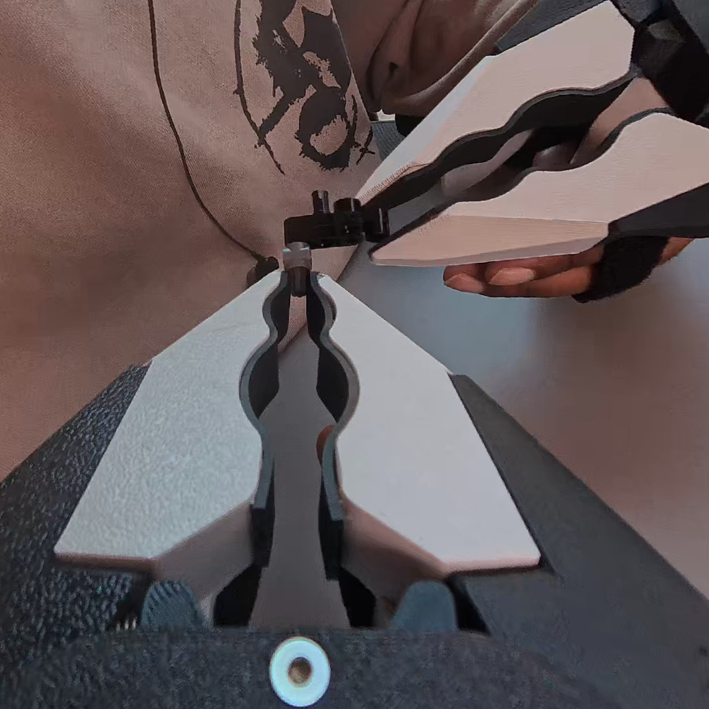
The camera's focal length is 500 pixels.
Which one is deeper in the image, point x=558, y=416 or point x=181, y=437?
Point x=558, y=416

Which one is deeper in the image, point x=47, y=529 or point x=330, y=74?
Point x=330, y=74

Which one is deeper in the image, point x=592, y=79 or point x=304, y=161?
Point x=304, y=161

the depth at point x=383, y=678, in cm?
About 5 cm

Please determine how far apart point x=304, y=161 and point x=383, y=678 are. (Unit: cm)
About 28 cm

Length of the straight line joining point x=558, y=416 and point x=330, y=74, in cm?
About 24 cm

